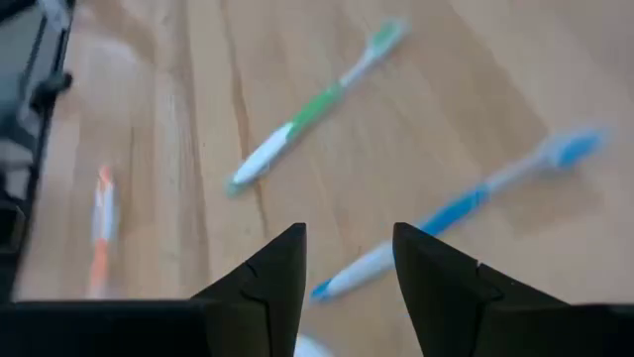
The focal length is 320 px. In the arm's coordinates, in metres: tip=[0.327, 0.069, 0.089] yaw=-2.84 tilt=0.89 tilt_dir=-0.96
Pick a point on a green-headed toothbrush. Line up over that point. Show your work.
Green-headed toothbrush: pixel (383, 40)
Where the gripper would land: (394, 280)
Error right in the picture ≈ 0.013 m, ignoring height (the point only appears left of the landing spot because of the viewpoint)
Error up in the picture ≈ 0.174 m
Picture right, in the arm's axes = (cos(yaw), sin(yaw)) = (cos(-2.84), sin(-2.84)) = (-0.955, -0.297)
Picture up, in the arm's axes = (-sin(yaw), cos(yaw)) = (0.297, -0.955)
Move = error right × picture right + error up × picture up = 0.013 × (-0.955, -0.297) + 0.174 × (0.297, -0.955) = (0.039, -0.170) m
New position = tip + move = (0.327, 0.069) + (0.039, -0.170) = (0.366, -0.101) m
Distance to move = √(0.039² + (-0.170)²) = 0.174 m
Lined up to begin with (within 0.02 m)? 0.174 ≥ 0.02, so no
